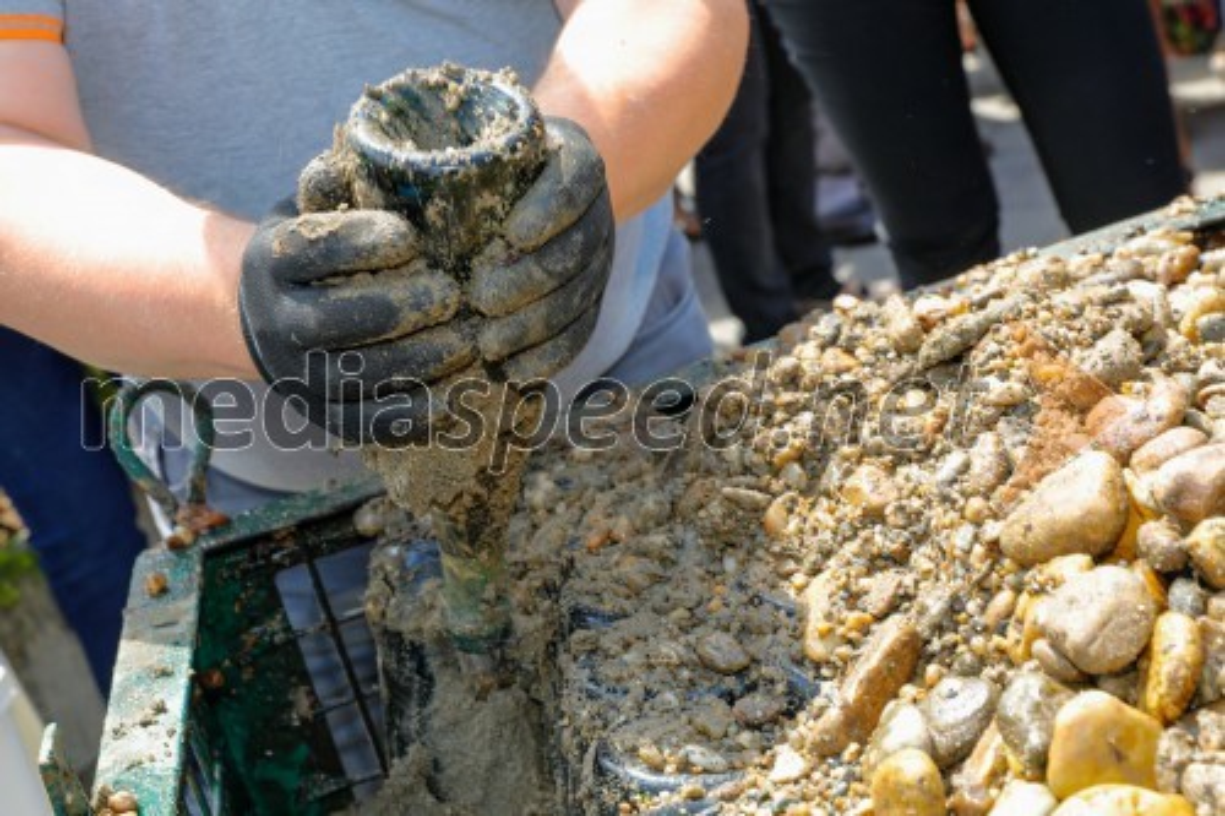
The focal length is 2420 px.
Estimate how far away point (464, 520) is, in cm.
114.7
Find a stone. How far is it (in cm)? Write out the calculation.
Position in the image: (868, 687)
Edge pixels: (821, 755), (910, 623)
Span in pixels = √((910 - 821)² + (755 - 623)²) = 159 px
Real span ≈ 7.0 cm
Depth = focal length × real span / span in pixels = 2420 × 7.0 / 159 = 106.5 cm
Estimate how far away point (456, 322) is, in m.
1.054
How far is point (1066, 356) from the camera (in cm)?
114.2
